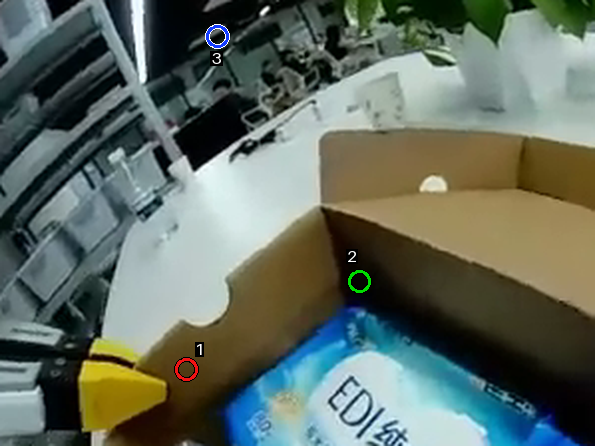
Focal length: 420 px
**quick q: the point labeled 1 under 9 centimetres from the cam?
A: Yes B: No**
B

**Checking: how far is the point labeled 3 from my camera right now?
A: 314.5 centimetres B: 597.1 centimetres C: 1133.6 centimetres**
B

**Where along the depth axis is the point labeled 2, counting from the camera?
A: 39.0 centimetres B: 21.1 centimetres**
B

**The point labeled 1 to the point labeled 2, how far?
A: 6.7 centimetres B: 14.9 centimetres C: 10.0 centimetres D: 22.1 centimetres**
C

